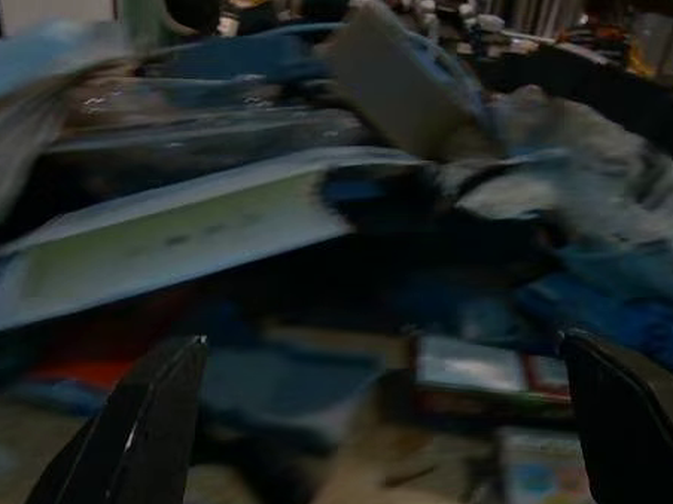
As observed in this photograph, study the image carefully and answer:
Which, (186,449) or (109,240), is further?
(109,240)

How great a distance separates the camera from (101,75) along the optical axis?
297mm

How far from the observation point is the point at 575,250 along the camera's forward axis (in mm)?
246

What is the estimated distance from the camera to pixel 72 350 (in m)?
0.243

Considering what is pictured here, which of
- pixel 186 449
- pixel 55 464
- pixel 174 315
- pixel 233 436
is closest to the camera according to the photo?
pixel 55 464

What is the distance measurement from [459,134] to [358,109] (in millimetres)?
52

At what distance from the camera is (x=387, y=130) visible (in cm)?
28.9

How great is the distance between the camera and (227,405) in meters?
0.224

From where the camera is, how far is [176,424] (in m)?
0.091

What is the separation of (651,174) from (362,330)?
13.9 centimetres

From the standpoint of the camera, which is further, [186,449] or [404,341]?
[404,341]

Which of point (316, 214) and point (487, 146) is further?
point (487, 146)

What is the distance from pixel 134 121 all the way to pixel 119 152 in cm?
2.2

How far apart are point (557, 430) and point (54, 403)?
0.186 metres

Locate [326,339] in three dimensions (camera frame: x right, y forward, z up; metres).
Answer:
(-0.004, 0.263, -0.038)

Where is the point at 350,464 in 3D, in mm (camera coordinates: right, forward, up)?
(5, 208, -74)

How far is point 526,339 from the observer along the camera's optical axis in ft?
0.842

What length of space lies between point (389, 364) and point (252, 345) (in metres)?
0.058

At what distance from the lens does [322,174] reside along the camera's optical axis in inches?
9.56

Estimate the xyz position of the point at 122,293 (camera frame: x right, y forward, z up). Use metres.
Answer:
(-0.073, 0.206, -0.014)

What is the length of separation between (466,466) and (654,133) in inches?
6.44

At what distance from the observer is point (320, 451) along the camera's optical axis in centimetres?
21.2

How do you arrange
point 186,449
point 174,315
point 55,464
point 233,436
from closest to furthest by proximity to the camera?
point 55,464 → point 186,449 → point 233,436 → point 174,315
